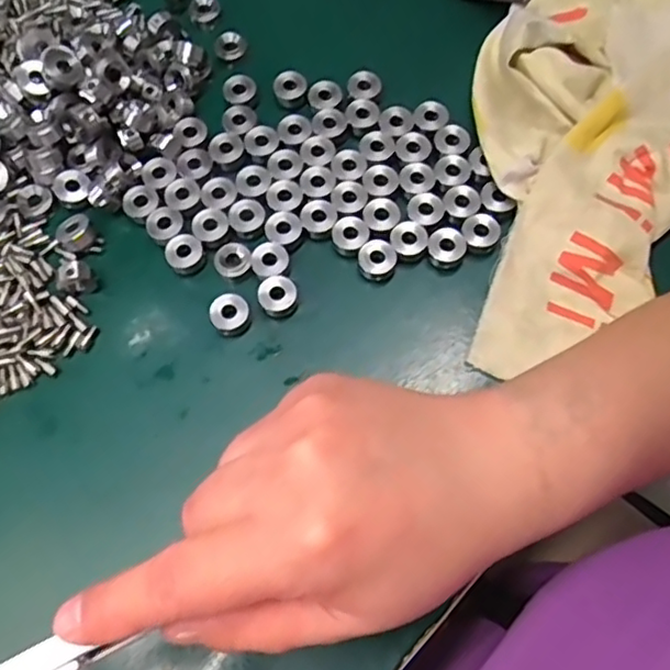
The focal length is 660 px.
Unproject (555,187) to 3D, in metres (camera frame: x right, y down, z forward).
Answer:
(0.111, -0.075, 0.331)

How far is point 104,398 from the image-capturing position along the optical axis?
0.33m

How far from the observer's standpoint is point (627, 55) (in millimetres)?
375

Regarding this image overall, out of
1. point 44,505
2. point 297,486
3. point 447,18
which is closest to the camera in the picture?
point 297,486

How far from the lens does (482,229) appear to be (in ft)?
1.13

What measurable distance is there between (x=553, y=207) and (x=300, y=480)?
0.22m

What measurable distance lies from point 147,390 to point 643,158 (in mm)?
280

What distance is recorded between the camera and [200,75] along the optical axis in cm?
39.1

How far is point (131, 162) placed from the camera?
0.36 metres

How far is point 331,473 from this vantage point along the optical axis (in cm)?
17.7

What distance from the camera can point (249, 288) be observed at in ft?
1.13

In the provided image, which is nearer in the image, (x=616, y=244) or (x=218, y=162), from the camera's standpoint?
(x=616, y=244)

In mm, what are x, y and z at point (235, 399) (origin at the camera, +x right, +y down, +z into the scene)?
(-50, 32, 328)

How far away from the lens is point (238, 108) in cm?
37.5

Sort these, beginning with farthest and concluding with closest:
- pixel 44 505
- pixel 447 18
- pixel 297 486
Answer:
pixel 447 18 → pixel 44 505 → pixel 297 486

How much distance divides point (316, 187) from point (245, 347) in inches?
3.81

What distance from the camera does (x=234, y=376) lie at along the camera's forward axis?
1.087 ft

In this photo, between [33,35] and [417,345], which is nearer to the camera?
[417,345]

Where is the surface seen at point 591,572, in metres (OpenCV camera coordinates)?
(0.109, 0.101, 0.279)

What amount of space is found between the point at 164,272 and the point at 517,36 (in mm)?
232

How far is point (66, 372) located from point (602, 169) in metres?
0.29

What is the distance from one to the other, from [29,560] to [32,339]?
0.11 meters

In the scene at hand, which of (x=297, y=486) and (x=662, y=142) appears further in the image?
(x=662, y=142)
